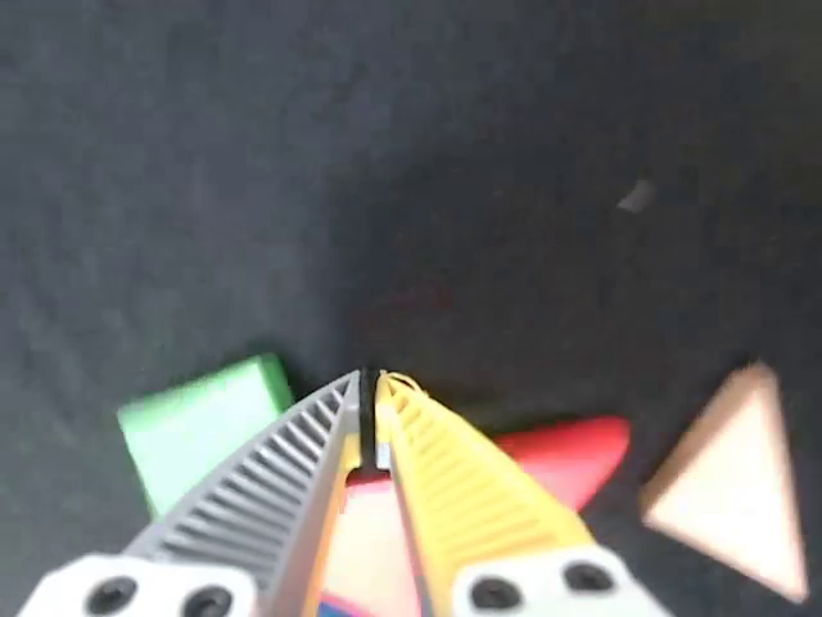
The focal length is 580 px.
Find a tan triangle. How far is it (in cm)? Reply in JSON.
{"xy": [727, 487], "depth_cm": 11.7}
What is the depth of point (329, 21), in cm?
9.8
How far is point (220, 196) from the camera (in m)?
0.11
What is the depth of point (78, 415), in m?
0.13
